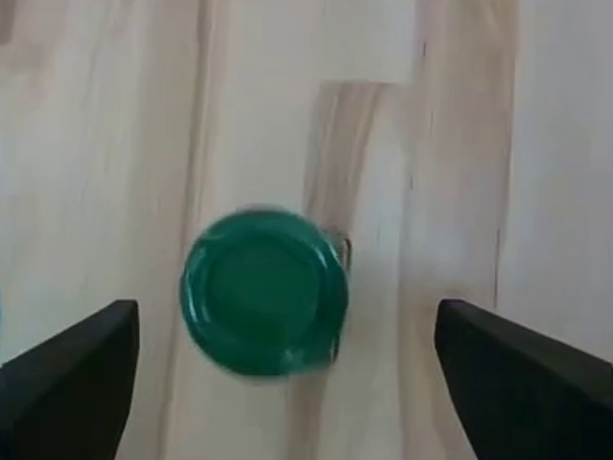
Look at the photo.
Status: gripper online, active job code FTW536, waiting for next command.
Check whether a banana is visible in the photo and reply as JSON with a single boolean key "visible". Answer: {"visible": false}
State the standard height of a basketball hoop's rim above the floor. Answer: A standard basketball rim is 10 feet (about 3.05 metres) above the floor.
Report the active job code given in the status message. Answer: FTW536
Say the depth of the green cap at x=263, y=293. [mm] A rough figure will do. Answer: about 140 millimeters
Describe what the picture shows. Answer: A round, glossy green object sits on a light wooden surface with brown streaks, between two black gripper fingers.
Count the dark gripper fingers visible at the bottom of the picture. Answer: Two gripper fingers
